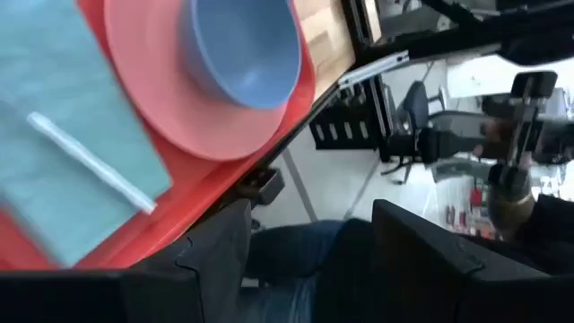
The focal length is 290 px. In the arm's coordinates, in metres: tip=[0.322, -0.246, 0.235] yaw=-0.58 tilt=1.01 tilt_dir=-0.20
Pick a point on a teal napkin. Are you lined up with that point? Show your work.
Teal napkin: at (58, 82)
Spot straight below the gripper: (76, 183)
Gap right in the image ≈ -0.012 m
Gap up in the image ≈ 0.081 m
Image right, in the arm's axes = (cos(yaw), sin(yaw)) = (cos(-0.58), sin(-0.58)) = (0.836, -0.548)
Image up, in the arm's axes = (-sin(yaw), cos(yaw)) = (0.548, 0.836)
Move = gap right × image right + gap up × image up = -0.012 × (0.836, -0.548) + 0.081 × (0.548, 0.836) = (0.034, 0.074) m
Target = tip + move = (0.322, -0.246) + (0.034, 0.074) = (0.356, -0.172) m
Distance to move = √(0.034² + 0.074²) = 0.081 m
Lined up (within 0.02 m)? 0.081 ≥ 0.02, so no
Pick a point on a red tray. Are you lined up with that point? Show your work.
Red tray: at (204, 178)
Spot straight below the gripper: (76, 183)
Gap right in the image ≈ 0.126 m
Gap up in the image ≈ -0.003 m
Image right, in the arm's axes = (cos(yaw), sin(yaw)) = (cos(-0.58), sin(-0.58)) = (0.836, -0.548)
Image up, in the arm's axes = (-sin(yaw), cos(yaw)) = (0.548, 0.836)
Move = gap right × image right + gap up × image up = 0.126 × (0.836, -0.548) + (-0.003) × (0.548, 0.836) = (0.104, -0.072) m
Target = tip + move = (0.322, -0.246) + (0.104, -0.072) = (0.426, -0.318) m
Distance to move = √(0.104² + (-0.072)²) = 0.126 m
Lined up (within 0.02 m)? 0.126 ≥ 0.02, so no
